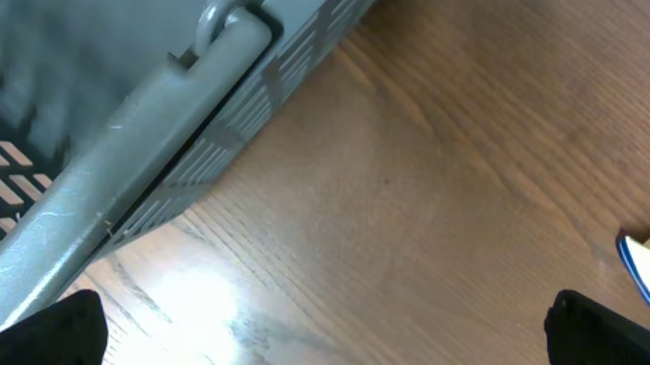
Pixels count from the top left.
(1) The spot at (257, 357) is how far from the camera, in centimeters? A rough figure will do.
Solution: 37 cm.
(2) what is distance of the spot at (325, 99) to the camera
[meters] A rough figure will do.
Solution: 0.38 m.
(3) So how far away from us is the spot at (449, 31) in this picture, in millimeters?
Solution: 383 mm.
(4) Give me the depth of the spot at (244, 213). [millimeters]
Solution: 374 mm.
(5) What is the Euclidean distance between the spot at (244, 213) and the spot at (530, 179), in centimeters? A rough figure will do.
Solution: 24 cm.
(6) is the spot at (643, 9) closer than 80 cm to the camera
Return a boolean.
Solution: True
